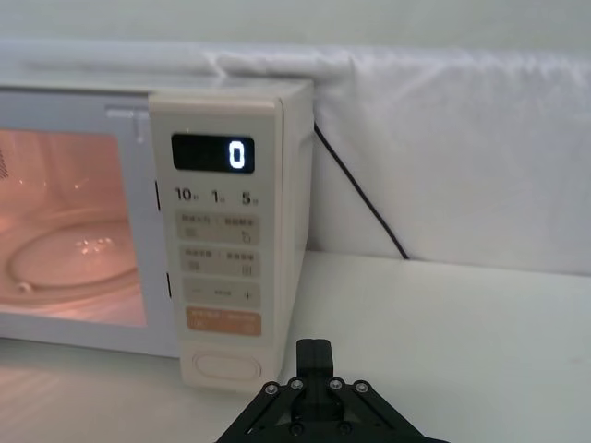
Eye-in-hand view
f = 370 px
the orange key len: 58 millimetres
physical length of the button: 58 millimetres
the orange key distance to camera: 279 millimetres
the button depth estimate: 297 millimetres
